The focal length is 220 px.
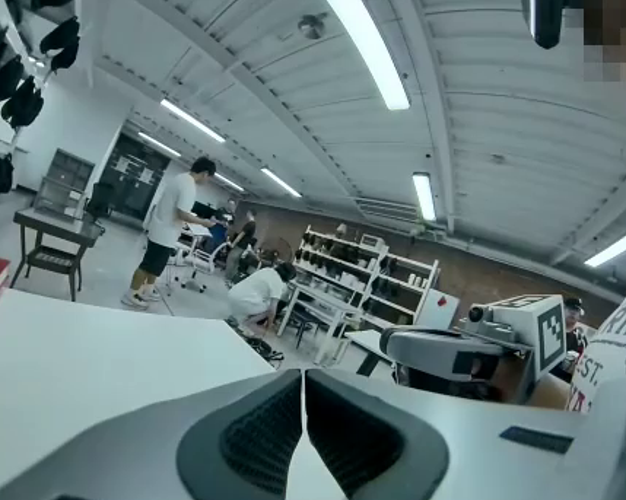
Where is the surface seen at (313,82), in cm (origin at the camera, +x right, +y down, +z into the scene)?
(2.3, -185.4, 211.6)

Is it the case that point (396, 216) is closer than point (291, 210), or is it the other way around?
point (396, 216)

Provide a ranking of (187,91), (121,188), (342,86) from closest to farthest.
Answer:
(342,86) < (187,91) < (121,188)

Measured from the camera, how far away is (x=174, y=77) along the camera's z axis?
8.254 ft

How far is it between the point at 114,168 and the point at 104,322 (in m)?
5.413

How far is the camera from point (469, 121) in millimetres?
1753

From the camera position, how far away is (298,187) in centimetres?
463.6

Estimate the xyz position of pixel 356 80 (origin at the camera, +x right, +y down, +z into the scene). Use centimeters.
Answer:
(45.5, -169.5, 190.4)

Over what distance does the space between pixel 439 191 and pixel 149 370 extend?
3.857 m

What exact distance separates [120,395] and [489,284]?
15.806 ft

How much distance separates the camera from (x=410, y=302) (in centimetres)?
369.8

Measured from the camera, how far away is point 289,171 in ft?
15.056

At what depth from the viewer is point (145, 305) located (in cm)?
180.8

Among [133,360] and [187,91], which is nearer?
[133,360]

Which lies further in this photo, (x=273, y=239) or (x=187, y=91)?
(x=273, y=239)

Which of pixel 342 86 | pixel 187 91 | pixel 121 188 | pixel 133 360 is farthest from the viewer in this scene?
pixel 121 188

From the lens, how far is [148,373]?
309 mm

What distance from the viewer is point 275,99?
99.22 inches

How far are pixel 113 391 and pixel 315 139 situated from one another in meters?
3.634

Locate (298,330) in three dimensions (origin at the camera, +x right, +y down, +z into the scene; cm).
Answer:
(-20.9, 119.4, 312.5)

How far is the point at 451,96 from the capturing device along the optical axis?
1.598 m

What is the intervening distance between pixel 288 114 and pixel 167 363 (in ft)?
10.338

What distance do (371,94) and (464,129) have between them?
3.315 ft
